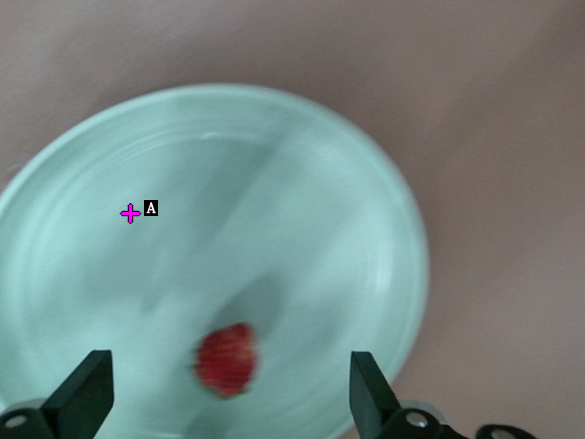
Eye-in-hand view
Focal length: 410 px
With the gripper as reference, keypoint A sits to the left.
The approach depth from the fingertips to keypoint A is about 17 millimetres.
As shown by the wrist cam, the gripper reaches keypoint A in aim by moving up.
